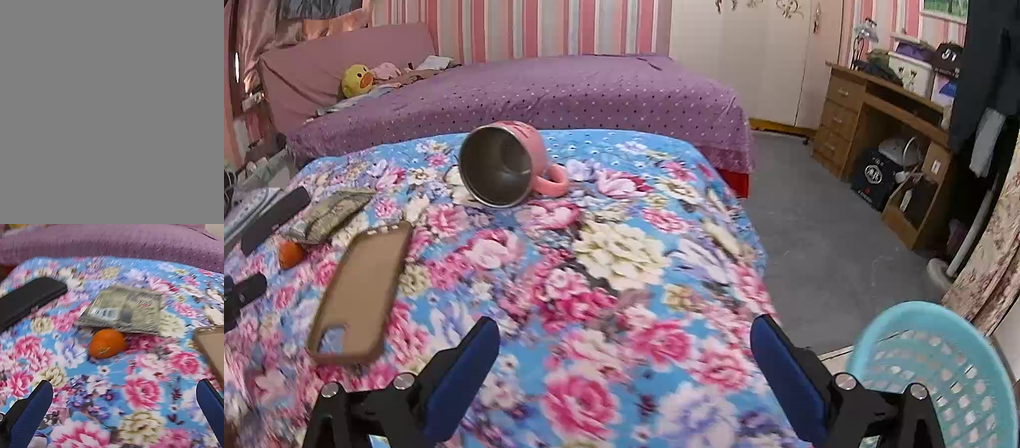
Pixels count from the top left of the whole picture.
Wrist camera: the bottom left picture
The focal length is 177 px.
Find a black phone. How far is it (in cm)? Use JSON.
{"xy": [22, 305], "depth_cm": 23.0}
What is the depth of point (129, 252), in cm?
86.4
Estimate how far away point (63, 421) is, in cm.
12.6
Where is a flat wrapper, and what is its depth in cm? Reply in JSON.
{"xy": [124, 313], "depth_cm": 21.5}
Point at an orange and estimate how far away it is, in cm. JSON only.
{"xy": [107, 343], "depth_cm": 18.1}
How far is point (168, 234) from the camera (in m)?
0.975
